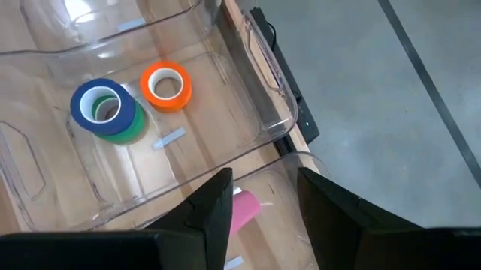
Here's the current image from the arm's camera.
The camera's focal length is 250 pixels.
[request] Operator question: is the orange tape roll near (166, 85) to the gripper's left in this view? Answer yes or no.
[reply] yes
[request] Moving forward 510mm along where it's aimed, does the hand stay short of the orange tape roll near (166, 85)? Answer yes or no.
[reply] no
